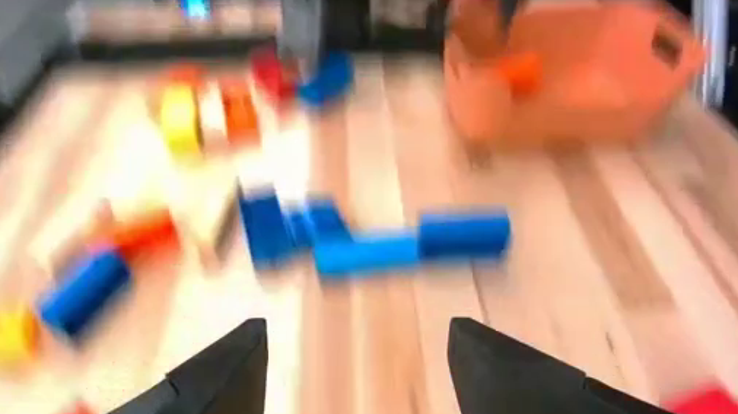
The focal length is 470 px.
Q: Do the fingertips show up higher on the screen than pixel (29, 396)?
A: yes
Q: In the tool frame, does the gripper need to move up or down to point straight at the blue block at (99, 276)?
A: down
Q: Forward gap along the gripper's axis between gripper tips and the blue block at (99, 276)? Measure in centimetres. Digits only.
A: 20.6
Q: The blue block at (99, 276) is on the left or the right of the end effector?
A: left
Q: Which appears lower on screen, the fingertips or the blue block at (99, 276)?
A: the fingertips
